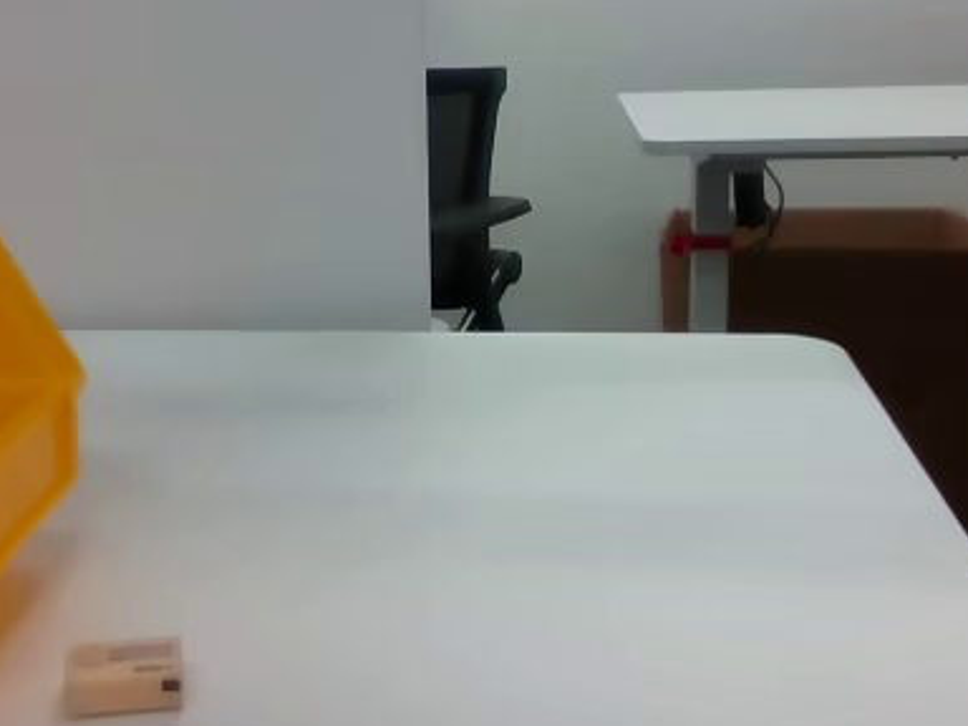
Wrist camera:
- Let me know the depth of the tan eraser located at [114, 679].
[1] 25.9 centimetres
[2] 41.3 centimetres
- 2
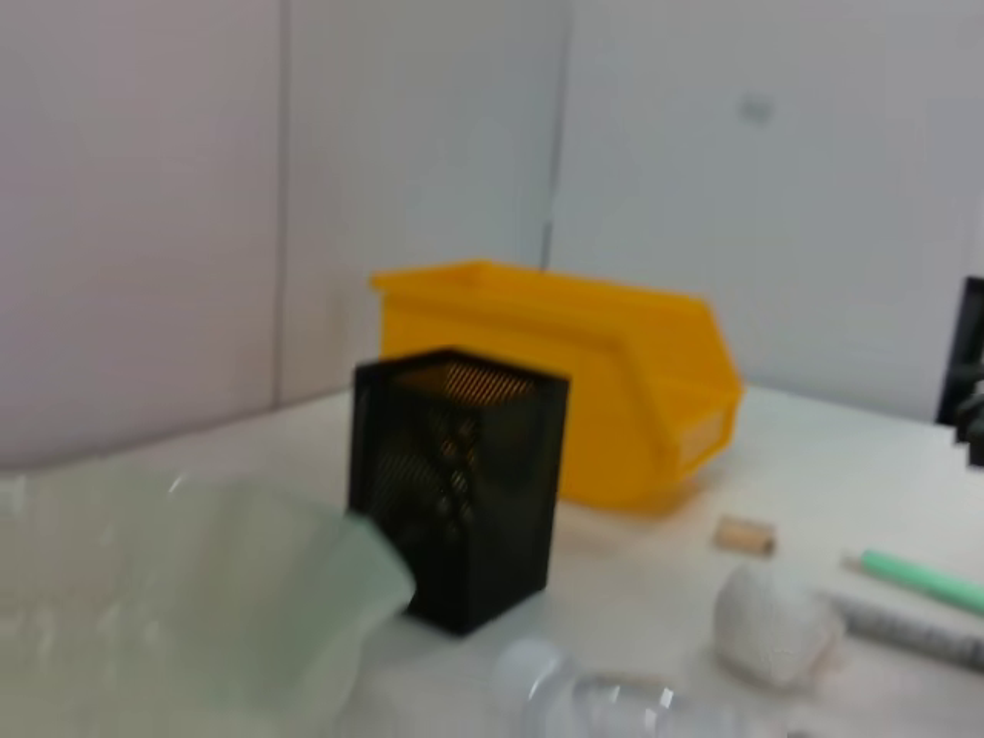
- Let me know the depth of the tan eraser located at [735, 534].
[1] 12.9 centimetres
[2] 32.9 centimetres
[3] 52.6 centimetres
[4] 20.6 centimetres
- 3
